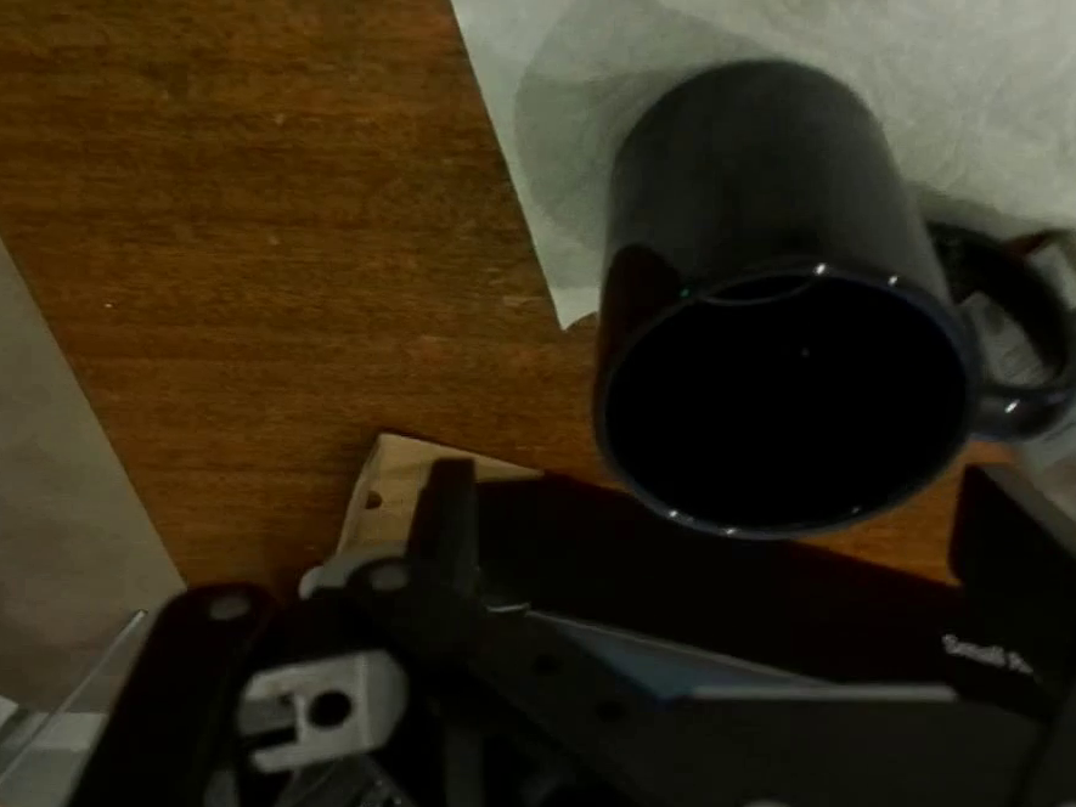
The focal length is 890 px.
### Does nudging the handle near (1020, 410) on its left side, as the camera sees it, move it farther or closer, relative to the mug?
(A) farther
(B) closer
A

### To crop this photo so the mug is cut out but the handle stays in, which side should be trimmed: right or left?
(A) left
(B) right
A

